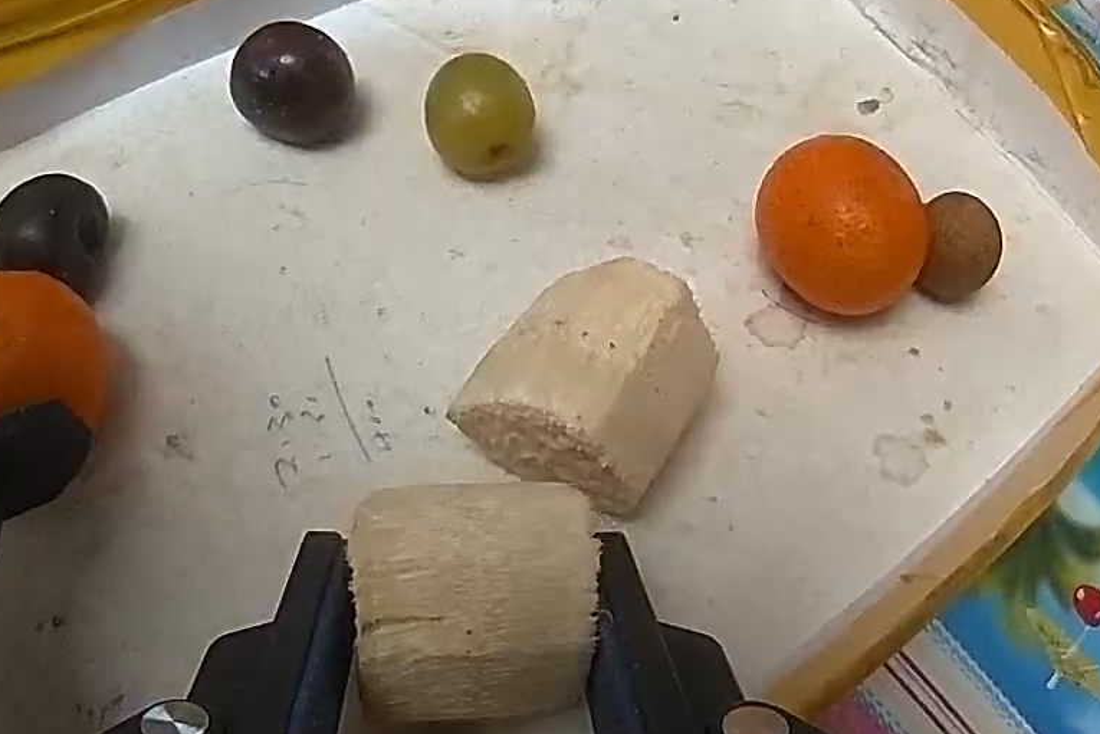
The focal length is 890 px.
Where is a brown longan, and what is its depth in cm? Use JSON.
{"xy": [961, 248], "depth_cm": 15.6}
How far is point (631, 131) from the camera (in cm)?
19.4
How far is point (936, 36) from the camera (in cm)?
19.9
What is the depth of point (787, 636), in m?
0.133
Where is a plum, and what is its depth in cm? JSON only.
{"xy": [292, 82], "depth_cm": 17.6}
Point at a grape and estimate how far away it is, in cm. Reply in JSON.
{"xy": [482, 114], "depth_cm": 17.3}
